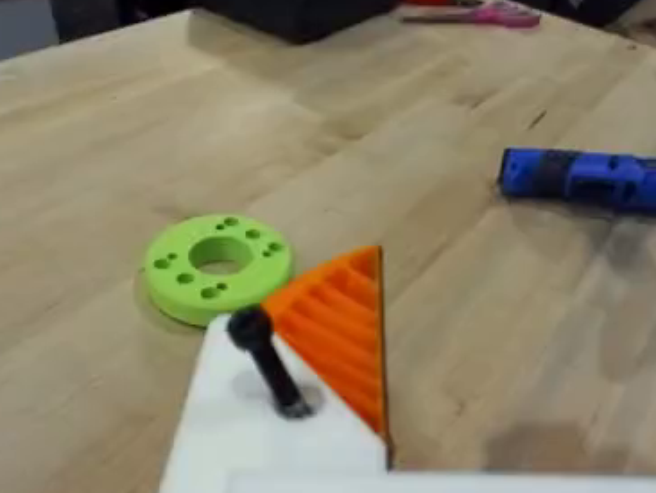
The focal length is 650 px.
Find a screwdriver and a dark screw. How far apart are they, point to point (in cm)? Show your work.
Screwdriver: pixel (617, 183), depth: about 52.0 cm
Dark screw: pixel (267, 361), depth: about 12.7 cm
Difference in the image plane: about 22.0 cm
Depth difference = 52.0 - 12.7 = 39.3 cm
Straight-line distance = sqrt(difference in the image plane^2 + depth difference^2) = sqrt(22.0^2 + 39.3^2) = 45.0 cm
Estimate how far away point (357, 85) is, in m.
0.67
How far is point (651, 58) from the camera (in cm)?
85.6
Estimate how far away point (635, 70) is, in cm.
81.1
